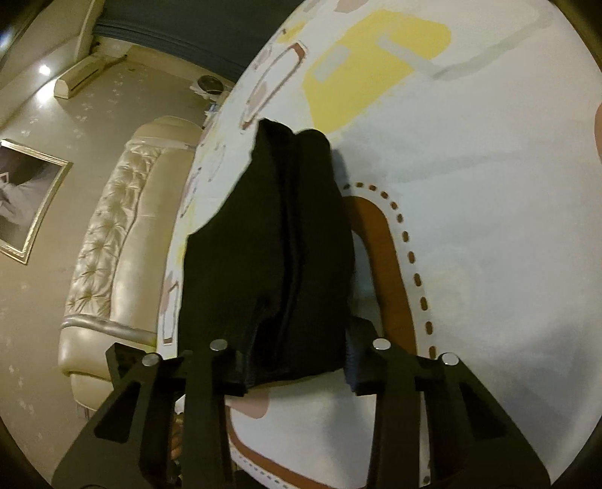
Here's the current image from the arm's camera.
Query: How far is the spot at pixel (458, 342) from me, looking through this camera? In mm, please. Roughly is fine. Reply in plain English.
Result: Seen from the camera, the spot at pixel (458, 342) lies at a depth of 77 mm.
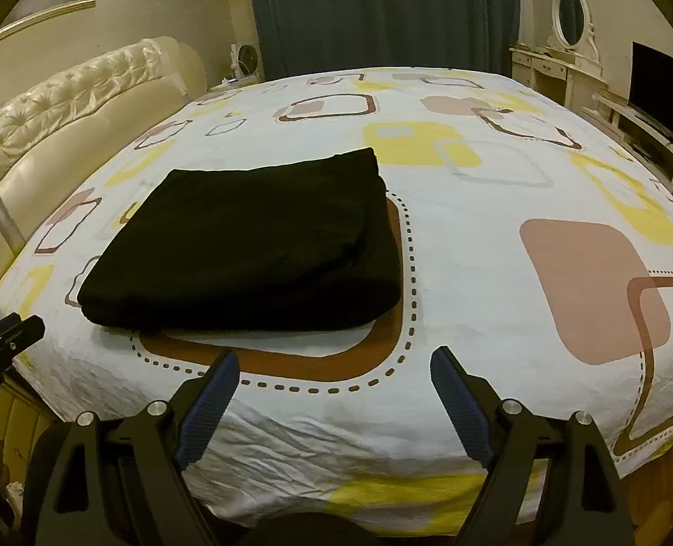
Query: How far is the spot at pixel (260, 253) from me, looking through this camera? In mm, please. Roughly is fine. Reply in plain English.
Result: Seen from the camera, the spot at pixel (260, 253) lies at a depth of 190 mm.
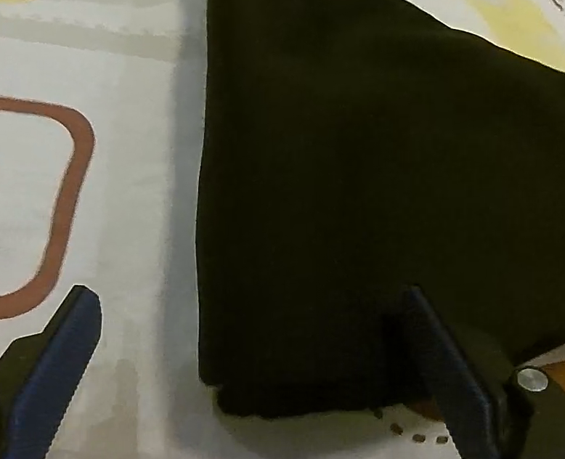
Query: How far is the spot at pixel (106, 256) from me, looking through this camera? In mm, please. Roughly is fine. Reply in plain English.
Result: Seen from the camera, the spot at pixel (106, 256) lies at a depth of 151 mm.
